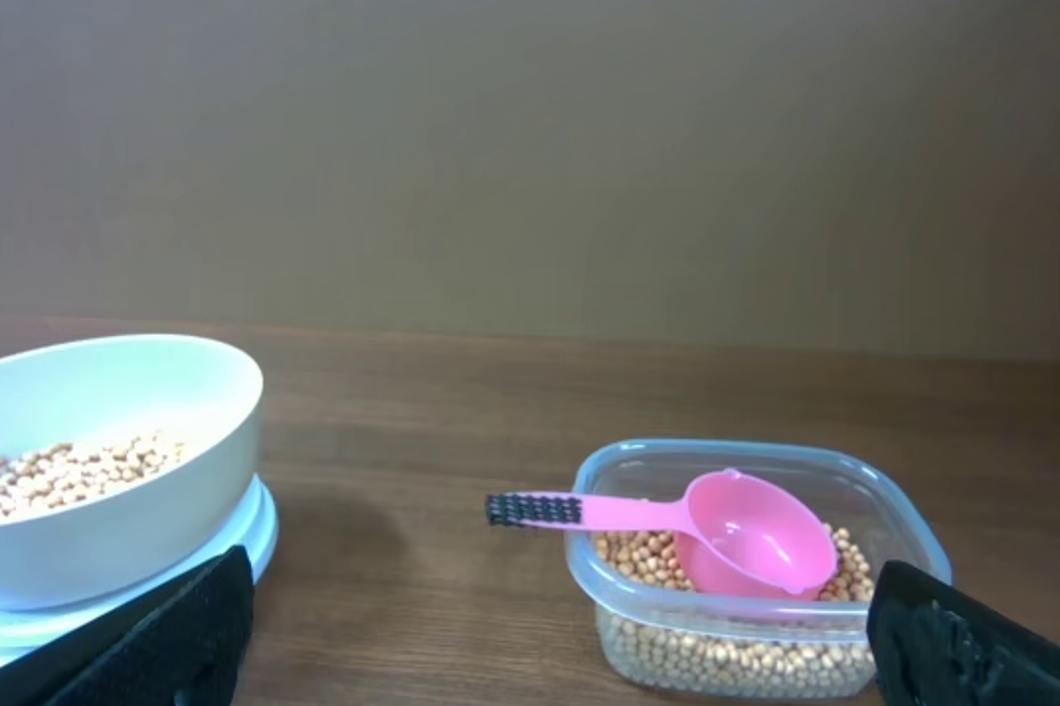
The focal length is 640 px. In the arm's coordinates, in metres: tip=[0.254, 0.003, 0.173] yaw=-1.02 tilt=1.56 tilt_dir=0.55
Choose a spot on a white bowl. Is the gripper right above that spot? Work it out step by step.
White bowl: at (80, 392)
Spot straight below the gripper: below the picture
Gap right in the picture ~ -0.272 m
Gap up in the picture ~ 0.241 m
Picture right, in the arm's axes = (cos(yaw), sin(yaw)) = (cos(-1.02), sin(-1.02)) = (0.523, -0.852)
Picture up, in the arm's axes = (-sin(yaw), cos(yaw)) = (0.852, 0.523)
Move = gap right * picture right + gap up * picture up = -0.272 * (0.523, -0.852) + 0.241 * (0.852, 0.523) = (0.063, 0.358) m
New position = tip + move = (0.254, 0.003) + (0.063, 0.358) = (0.317, 0.361) m
Length of the move = sqrt(0.063**2 + 0.358**2) = 0.364 m
Lined up (within 0.02 m)? 0.364 >= 0.02, so no
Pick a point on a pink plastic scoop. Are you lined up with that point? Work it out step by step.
Pink plastic scoop: at (756, 550)
Spot straight below the gripper: below the picture
Gap right in the picture ~ 0.101 m
Gap up in the picture ~ 0.181 m
Picture right, in the arm's axes = (cos(yaw), sin(yaw)) = (cos(-1.02), sin(-1.02)) = (0.523, -0.852)
Picture up, in the arm's axes = (-sin(yaw), cos(yaw)) = (0.852, 0.523)
Move = gap right * picture right + gap up * picture up = 0.101 * (0.523, -0.852) + 0.181 * (0.852, 0.523) = (0.207, 0.009) m
New position = tip + move = (0.254, 0.003) + (0.207, 0.009) = (0.461, 0.012) m
Length of the move = sqrt(0.207**2 + 0.009**2) = 0.207 m
Lined up (within 0.02 m)? 0.207 >= 0.02, so no
